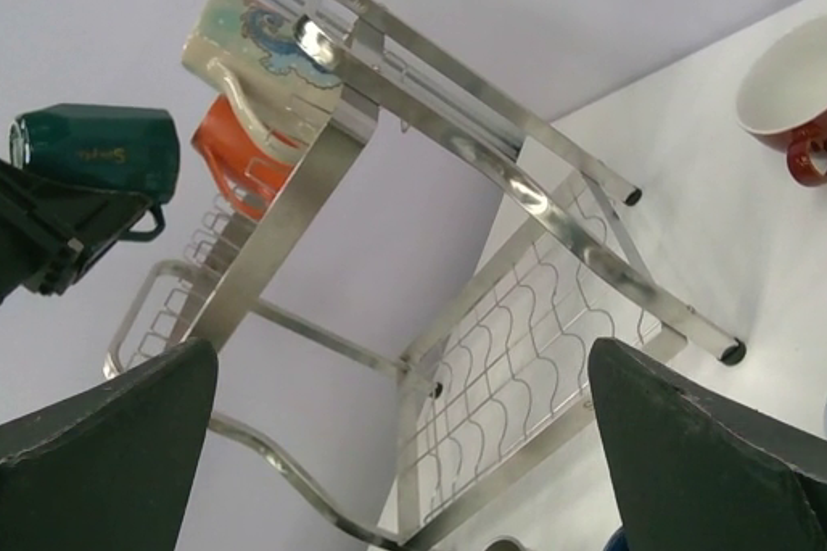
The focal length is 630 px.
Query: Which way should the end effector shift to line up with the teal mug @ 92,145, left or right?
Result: left
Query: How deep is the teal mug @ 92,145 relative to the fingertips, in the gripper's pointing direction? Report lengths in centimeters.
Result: 28.3
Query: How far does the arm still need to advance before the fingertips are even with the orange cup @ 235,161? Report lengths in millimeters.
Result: 338
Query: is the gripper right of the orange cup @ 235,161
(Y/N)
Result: Y
